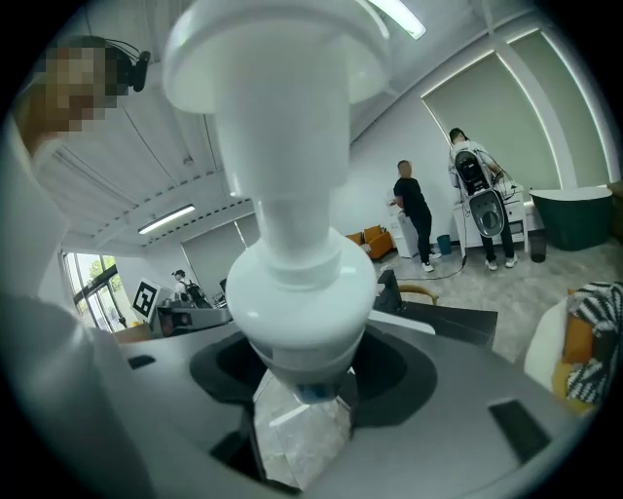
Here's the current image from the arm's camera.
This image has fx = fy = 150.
**Estimate the distance from the camera to the spot at pixel (x=396, y=265).**
Around 8.1 ft.

**Along the viewing direction, how far away is the spot at pixel (x=424, y=154)?**
Around 6.0 ft.

**Which object, the spot at pixel (x=236, y=225) or the bottle at (x=291, y=252), has more distance to the camera?**
The spot at pixel (x=236, y=225).

**What's the camera depth reading for the spot at pixel (x=225, y=231)?**
Around 13.1 ft.

**i need the depth for the spot at pixel (x=351, y=151)**
Around 9.8 ft.

**I'd like to know the distance between the bottle at (x=291, y=252) and the spot at pixel (x=396, y=265).**
Around 9.5 ft.

